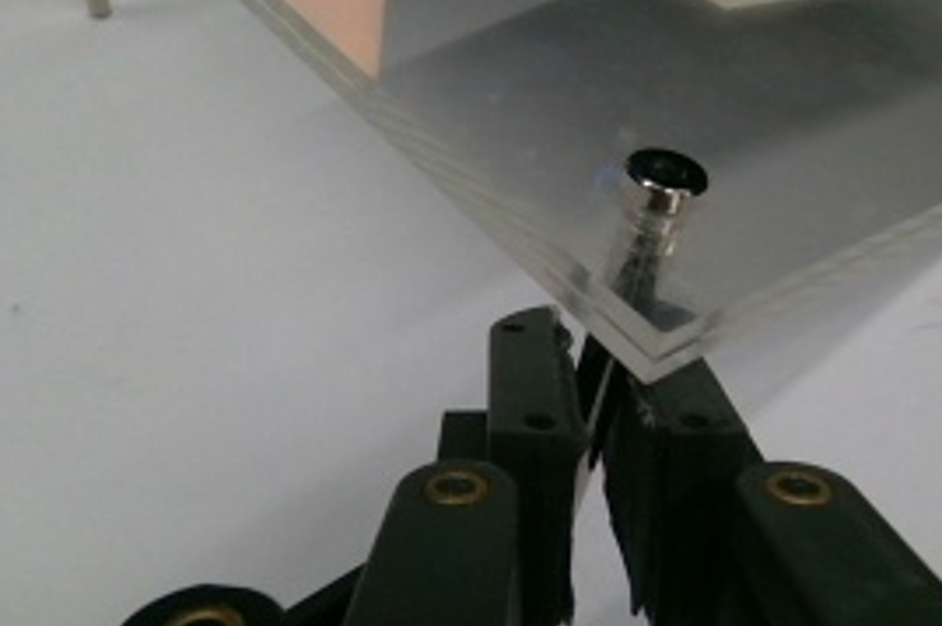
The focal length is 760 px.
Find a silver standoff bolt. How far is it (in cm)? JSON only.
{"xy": [663, 173], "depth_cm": 9.2}
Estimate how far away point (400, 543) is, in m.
0.066
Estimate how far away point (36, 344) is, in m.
0.165
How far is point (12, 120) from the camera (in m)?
0.199
